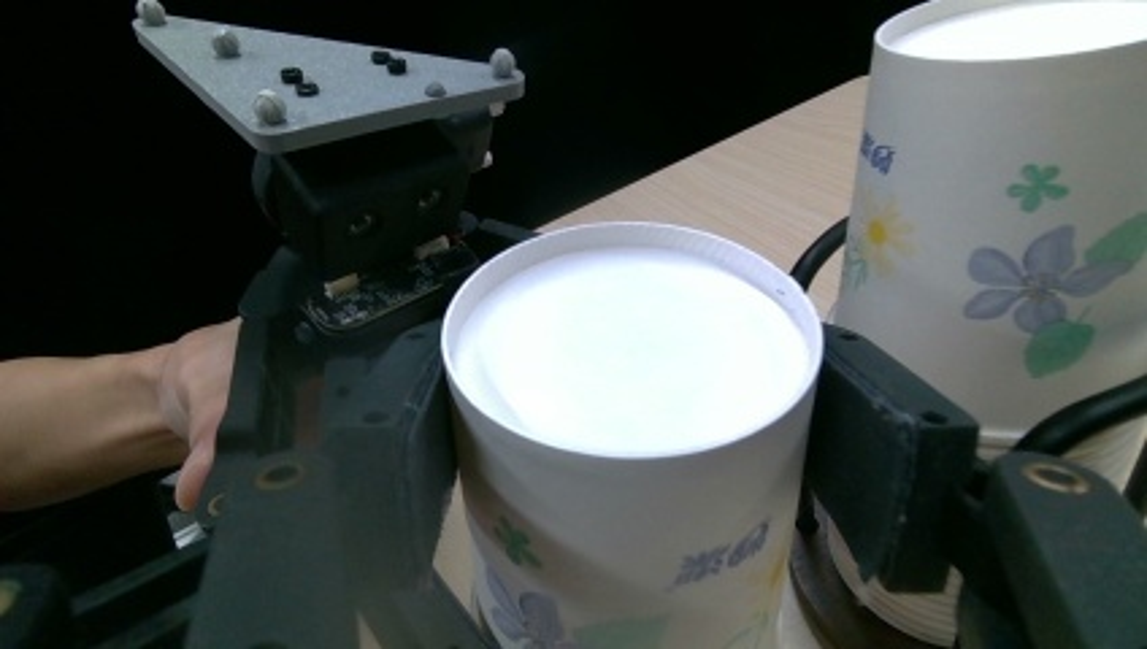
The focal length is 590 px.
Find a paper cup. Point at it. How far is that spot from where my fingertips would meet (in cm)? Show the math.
Where the fingertips would meet: at (618, 358), depth ≈ 11.2 cm
Paper cup: at (631, 333), depth ≈ 7.9 cm
Ahead = object depth - fingertip depth = 7.9 - 11.2 = -3.3 cm
Right of the fingertips ≈ -0.1 cm
Down from the fingertips ≈ -0.5 cm
Total distance = sqrt(ahead^2 + right^2 + down^2) = sqrt((-3.3)^2 + (-0.1)^2 + (-0.5)^2) = 3.3 cm
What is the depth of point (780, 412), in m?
0.067
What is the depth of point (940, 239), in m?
0.116
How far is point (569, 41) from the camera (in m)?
0.784
